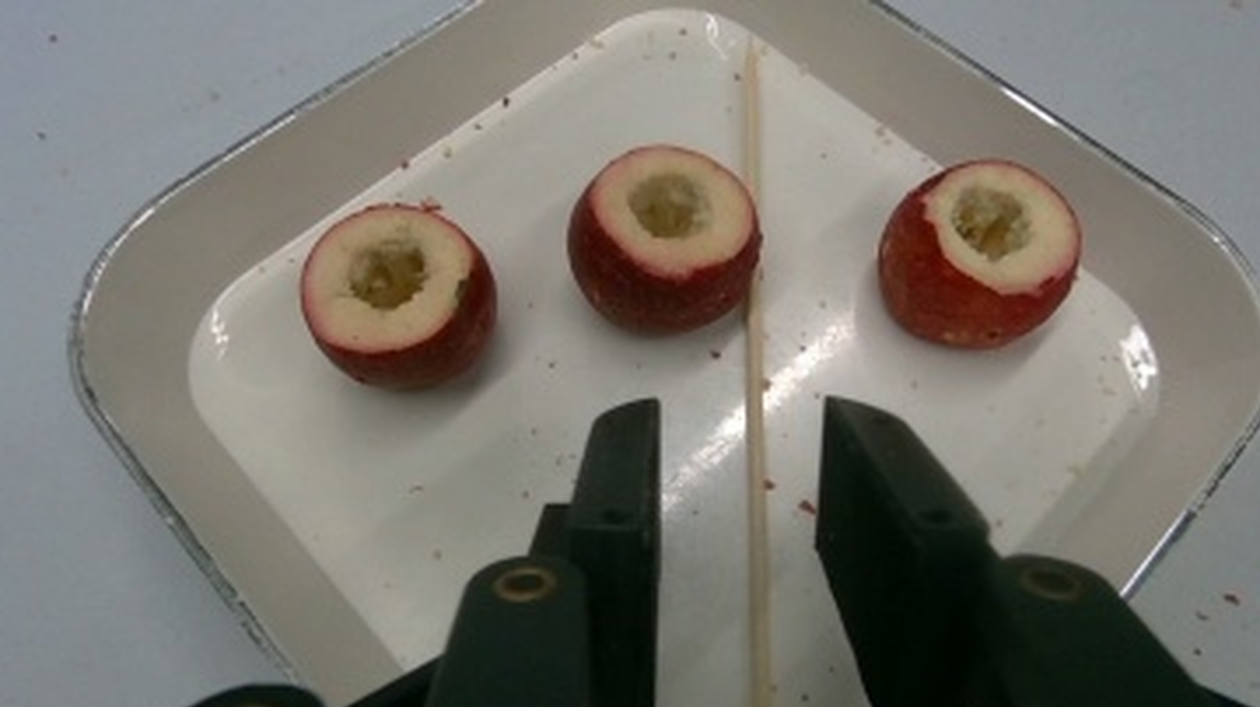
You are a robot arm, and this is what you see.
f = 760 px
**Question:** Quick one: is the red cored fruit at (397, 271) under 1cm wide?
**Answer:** No

